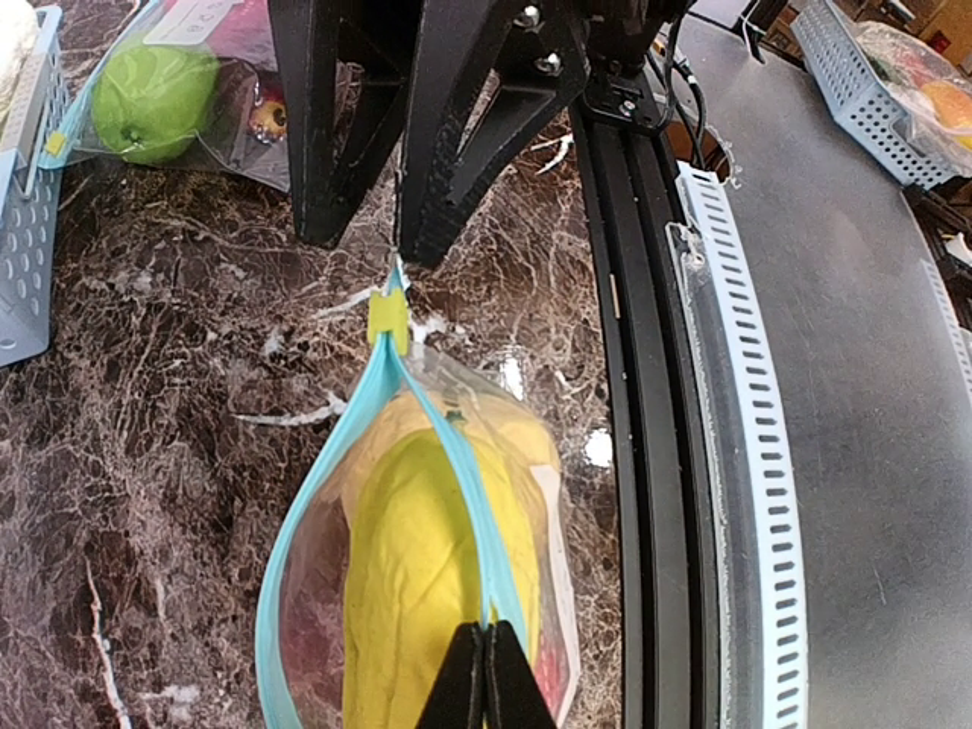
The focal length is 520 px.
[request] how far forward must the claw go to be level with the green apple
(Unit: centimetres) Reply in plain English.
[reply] Around 17.4 centimeters to go.
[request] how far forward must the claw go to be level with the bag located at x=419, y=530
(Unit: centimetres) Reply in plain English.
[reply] Around 2.0 centimeters to go.
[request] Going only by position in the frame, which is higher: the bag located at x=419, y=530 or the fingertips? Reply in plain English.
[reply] The bag located at x=419, y=530 is higher in the frame.
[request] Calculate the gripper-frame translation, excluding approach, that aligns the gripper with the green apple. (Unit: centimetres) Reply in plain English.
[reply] Needs 16.1 centimeters left and 13.1 centimeters up to point at the green apple.
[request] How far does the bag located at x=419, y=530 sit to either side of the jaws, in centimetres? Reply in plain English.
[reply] Close to 1.4 centimeters left.
